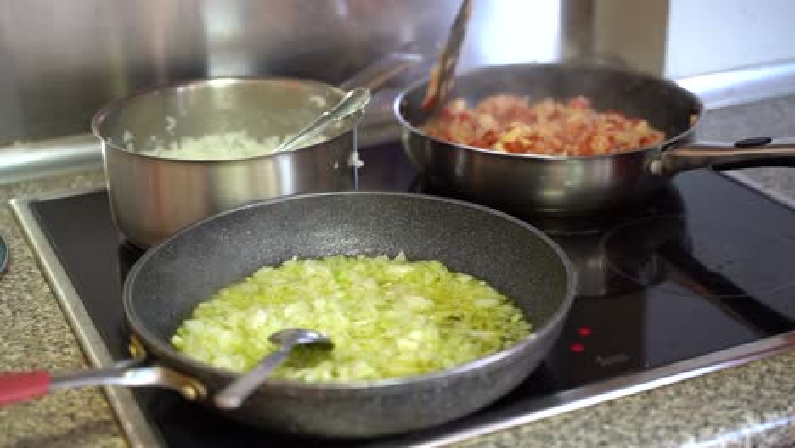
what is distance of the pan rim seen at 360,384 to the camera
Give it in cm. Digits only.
87
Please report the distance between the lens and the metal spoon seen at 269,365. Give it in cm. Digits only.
89
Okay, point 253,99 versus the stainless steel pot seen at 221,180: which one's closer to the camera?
stainless steel pot seen at 221,180
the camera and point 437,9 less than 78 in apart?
Yes
